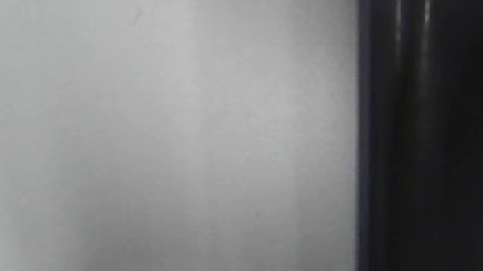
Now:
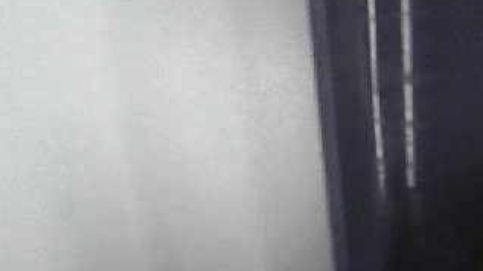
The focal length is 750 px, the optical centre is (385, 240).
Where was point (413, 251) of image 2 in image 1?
[422, 77]
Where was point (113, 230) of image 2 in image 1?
[171, 42]
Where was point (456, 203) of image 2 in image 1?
[461, 36]
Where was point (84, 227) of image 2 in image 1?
[147, 36]
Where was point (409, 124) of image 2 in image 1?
out of view
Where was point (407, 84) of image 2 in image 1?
out of view
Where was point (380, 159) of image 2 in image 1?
out of view
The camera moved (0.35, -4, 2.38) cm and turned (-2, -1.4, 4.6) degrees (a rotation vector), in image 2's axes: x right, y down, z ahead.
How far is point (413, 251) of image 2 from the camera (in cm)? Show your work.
Match in image 1: (422, 77)
Lens distortion: small
With the camera's turn undone = (422, 77) rotated by (2, 1.4, -4.6) degrees = (426, 46)
Disparity in y = 46 - 251 = -205 px
Pixels from centre = 46 - 240 = -194 px
Depth = (focal length * move down - pixels from centre * move ahead) / disparity = (750 * (-4) - (-194) * 2.38) / (-205) = (-3000 - (-461.72)) / (-205) = -2538.28 / (-205) = 12.4 cm
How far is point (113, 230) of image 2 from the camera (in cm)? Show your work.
Match in image 1: (171, 42)
Lens distortion: small
With the camera's turn undone = (171, 42) rotated by (2, 1.4, -4.6) degrees = (173, 32)
Disparity in y = 32 - 230 = -198 px
Pixels from centre = 32 - 240 = -208 px
Depth = (focal length * move down - pixels from centre * move ahead) / disparity = (750 * (-4) - (-208) * 2.38) / (-198) = (-3000 - (-495.04)) / (-198) = -2504.96 / (-198) = 12.7 cm
